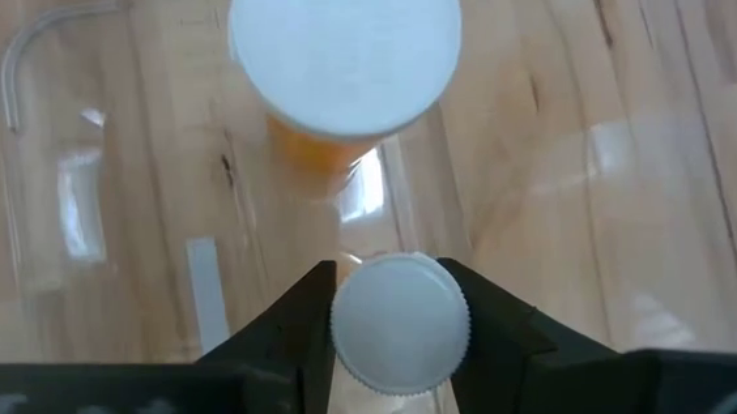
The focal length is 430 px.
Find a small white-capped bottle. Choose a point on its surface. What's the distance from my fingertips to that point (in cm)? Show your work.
Where the fingertips would meet: at (373, 275), depth ≈ 10.9 cm
Small white-capped bottle: at (397, 321), depth ≈ 8.2 cm
Forward = object depth - fingertip depth = 8.2 - 10.9 = -2.7 cm
Right of the fingertips ≈ 0.2 cm
Down from the fingertips ≈ 0.4 cm
Distance = √(forward² + right² + down²) = √((-2.7)² + 0.2² + 0.4²) = 2.7 cm
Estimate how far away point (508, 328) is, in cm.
6.7
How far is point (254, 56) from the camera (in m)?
0.078
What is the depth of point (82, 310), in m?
0.140
